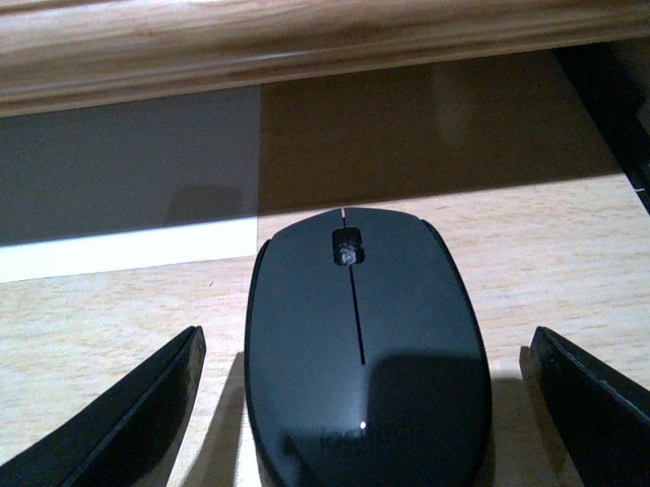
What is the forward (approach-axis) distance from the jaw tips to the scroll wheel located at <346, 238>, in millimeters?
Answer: That'd be 18mm.
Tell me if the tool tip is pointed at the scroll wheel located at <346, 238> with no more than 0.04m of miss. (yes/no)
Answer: Yes.
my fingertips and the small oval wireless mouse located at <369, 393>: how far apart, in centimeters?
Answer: The fingertips are 1.8cm from the small oval wireless mouse located at <369, 393>.
